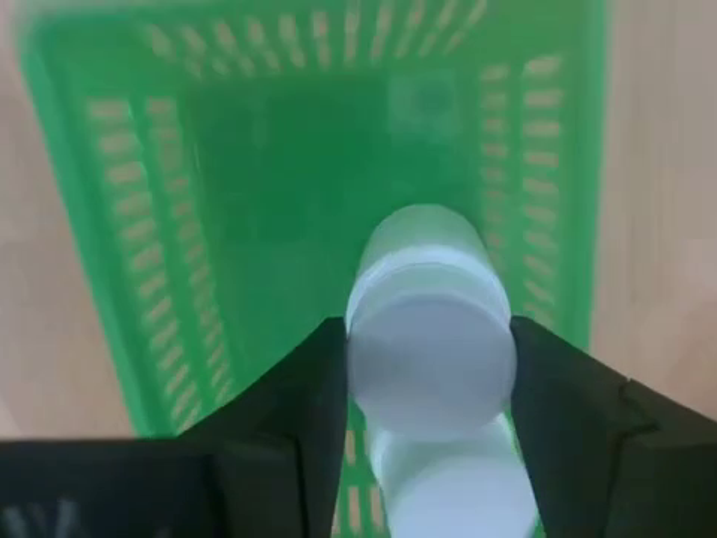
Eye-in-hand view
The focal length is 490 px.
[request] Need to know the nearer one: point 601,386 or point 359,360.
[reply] point 601,386
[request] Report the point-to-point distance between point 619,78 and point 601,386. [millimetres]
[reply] 121 millimeters
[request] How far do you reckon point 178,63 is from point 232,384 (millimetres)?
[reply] 112 millimeters
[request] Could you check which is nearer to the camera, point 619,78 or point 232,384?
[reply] point 619,78
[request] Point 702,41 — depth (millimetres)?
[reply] 149 millimeters
